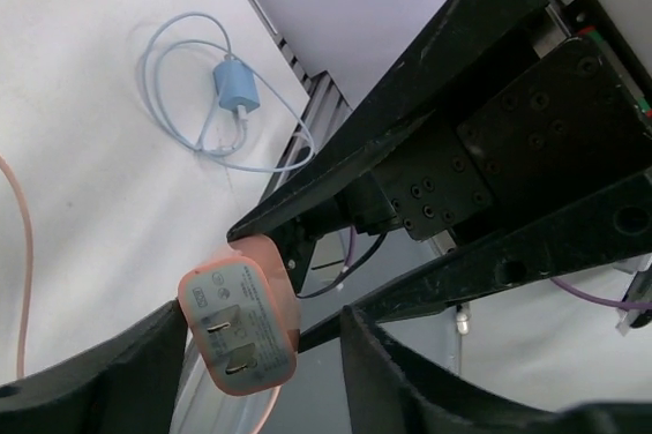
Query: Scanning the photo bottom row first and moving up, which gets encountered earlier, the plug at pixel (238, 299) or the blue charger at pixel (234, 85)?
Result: the plug
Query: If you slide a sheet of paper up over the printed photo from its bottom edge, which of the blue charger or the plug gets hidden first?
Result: the plug
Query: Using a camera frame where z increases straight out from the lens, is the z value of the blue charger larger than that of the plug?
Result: yes
